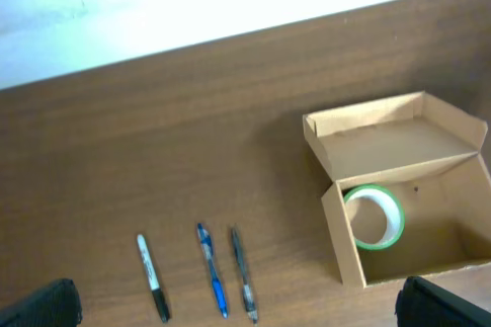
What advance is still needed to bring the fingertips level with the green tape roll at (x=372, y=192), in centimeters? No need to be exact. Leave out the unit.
35
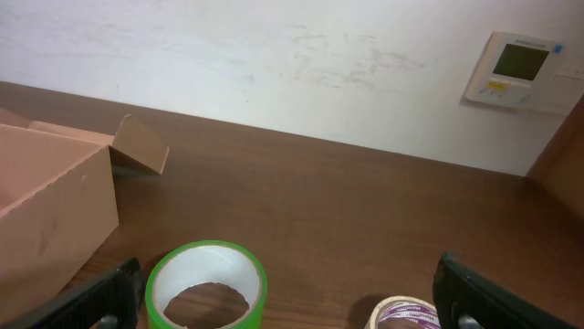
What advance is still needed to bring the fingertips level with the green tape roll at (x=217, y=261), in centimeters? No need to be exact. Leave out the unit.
13
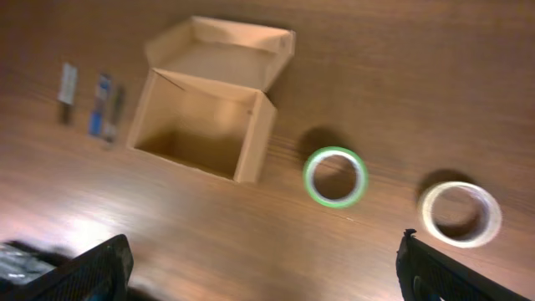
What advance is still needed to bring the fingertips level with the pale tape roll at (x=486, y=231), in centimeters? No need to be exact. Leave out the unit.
22
